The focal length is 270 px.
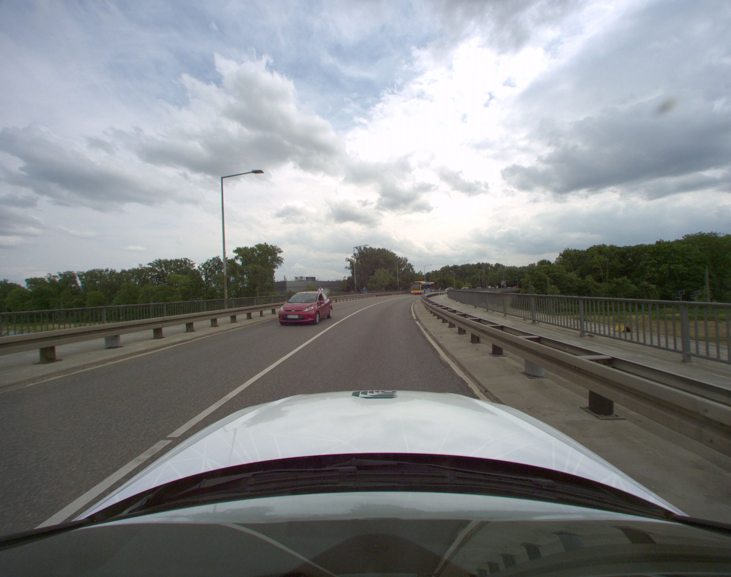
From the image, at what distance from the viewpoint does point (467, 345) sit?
21.5ft

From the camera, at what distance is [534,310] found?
9.24 metres

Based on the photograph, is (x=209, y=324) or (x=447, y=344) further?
(x=209, y=324)

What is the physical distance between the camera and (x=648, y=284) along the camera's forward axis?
7919 centimetres

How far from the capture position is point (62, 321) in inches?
321

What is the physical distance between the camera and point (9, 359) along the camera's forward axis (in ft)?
19.2

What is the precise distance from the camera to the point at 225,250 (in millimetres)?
16710

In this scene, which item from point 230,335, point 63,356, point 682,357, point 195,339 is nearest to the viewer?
point 682,357

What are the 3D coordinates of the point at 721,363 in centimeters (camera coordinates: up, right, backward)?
(-118, 546, -425)

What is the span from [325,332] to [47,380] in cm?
625

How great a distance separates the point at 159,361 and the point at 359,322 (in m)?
7.55

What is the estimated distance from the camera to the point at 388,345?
7.21 meters

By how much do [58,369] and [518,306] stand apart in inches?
501

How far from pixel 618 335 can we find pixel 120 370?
1010 cm

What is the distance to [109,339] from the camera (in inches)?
268

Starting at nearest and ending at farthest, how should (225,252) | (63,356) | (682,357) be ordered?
1. (682,357)
2. (63,356)
3. (225,252)

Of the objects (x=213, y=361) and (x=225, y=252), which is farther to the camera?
(x=225, y=252)

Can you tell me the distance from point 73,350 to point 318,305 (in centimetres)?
765

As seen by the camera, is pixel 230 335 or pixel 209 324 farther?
pixel 209 324

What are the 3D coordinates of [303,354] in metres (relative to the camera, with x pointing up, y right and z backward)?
(-1.53, -1.55, -6.31)

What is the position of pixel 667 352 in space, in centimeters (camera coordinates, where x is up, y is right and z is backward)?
(-118, 546, -503)

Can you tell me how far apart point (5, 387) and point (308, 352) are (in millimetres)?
4692

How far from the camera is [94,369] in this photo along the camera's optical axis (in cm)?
517
